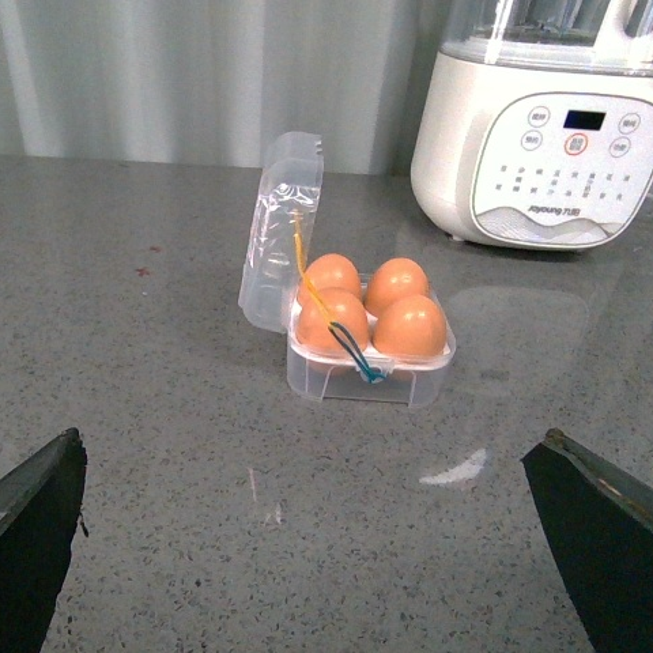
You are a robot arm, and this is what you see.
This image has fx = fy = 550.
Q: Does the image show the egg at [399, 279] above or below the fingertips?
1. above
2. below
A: 1. above
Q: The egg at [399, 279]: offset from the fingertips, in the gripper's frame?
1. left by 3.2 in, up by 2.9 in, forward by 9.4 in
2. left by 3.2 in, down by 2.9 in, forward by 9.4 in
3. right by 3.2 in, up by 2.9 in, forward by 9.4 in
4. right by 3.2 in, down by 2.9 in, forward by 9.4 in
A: 4. right by 3.2 in, down by 2.9 in, forward by 9.4 in
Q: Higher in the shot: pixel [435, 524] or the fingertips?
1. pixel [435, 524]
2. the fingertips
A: 2. the fingertips
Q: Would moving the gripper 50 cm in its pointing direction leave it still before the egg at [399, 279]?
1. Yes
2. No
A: 2. No
